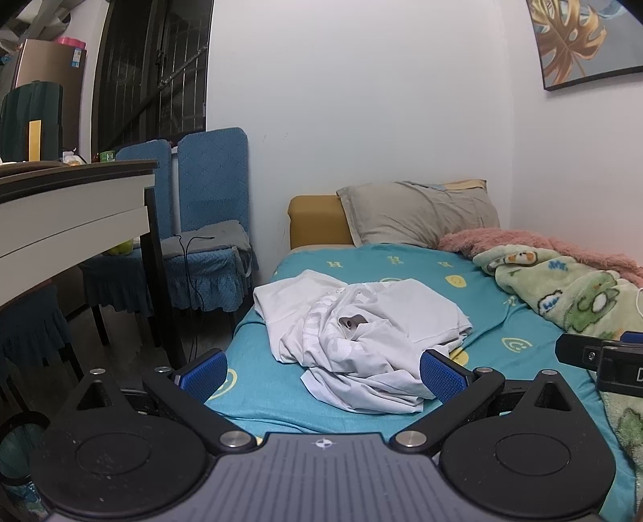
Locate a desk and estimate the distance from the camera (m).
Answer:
(71, 209), 0.407 m

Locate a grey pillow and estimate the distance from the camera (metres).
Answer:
(418, 213), 1.092 metres

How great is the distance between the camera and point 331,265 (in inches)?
36.17

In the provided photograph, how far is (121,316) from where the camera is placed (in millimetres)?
1340

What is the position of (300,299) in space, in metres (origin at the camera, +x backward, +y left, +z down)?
(-0.640, 0.051, 0.041)

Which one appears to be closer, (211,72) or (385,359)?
(385,359)

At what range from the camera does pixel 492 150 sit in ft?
3.88

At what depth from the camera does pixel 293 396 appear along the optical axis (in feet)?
1.26

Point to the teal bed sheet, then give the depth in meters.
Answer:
(273, 386), 0.407 meters

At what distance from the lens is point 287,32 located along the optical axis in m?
1.04

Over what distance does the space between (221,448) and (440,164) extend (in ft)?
4.62

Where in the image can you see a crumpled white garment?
[362, 336]

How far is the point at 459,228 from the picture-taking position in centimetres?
109.7

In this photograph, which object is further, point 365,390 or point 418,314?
point 418,314

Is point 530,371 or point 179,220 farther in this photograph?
point 179,220

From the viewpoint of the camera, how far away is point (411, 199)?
1.10 m

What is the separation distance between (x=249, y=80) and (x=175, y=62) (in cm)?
54.3

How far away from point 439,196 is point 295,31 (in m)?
1.02

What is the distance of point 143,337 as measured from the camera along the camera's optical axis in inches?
46.84

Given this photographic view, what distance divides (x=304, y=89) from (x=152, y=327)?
4.064 feet

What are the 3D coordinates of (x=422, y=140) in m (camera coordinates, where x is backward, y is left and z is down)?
(-1.196, -0.443, -0.629)
